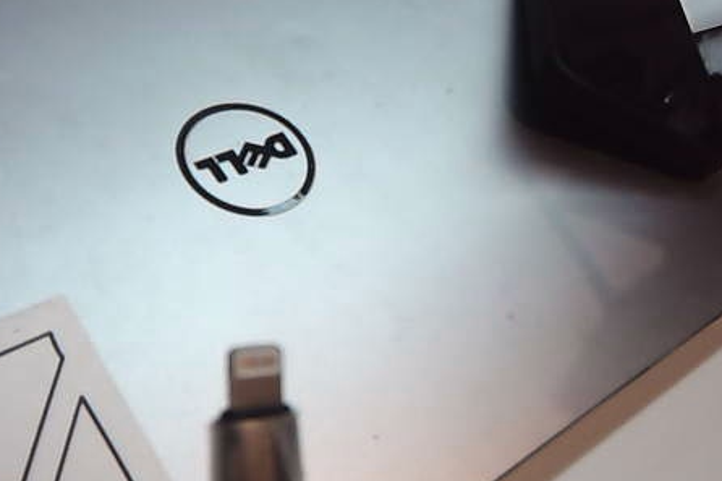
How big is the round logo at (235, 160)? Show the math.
True size: about 3.9 cm
Edges: (178, 160), (313, 160)
Apparent size = 313 - 178 = 135 px
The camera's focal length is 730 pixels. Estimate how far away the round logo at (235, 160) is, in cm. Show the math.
Depth = focal length * true size / apparent size = 730 * 3.9 / 135 = 21.1 cm
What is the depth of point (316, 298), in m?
0.199
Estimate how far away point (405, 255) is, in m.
0.214
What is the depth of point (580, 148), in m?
0.256
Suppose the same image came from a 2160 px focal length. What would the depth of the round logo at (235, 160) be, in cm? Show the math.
Depth = focal length * true size / apparent size = 2160 * 3.9 / 135 = 62.4 cm
